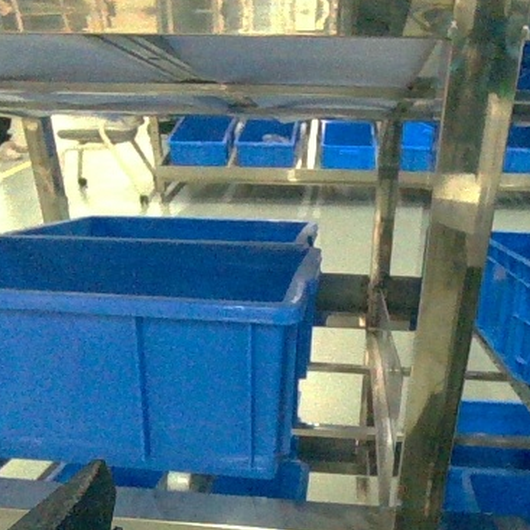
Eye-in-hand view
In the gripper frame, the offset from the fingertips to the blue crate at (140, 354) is 153 millimetres to the left, 190 millimetres down and 359 millimetres forward.
